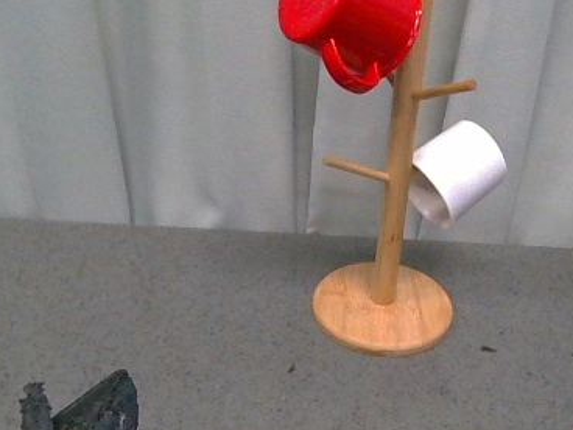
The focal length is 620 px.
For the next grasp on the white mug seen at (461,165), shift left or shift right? Right.
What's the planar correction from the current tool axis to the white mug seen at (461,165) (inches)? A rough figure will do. 4 in to the right, 4 in down.
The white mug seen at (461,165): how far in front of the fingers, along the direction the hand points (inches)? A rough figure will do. 16 in.
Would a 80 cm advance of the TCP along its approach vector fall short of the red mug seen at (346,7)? Nope.
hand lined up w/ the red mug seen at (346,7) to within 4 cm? Yep.
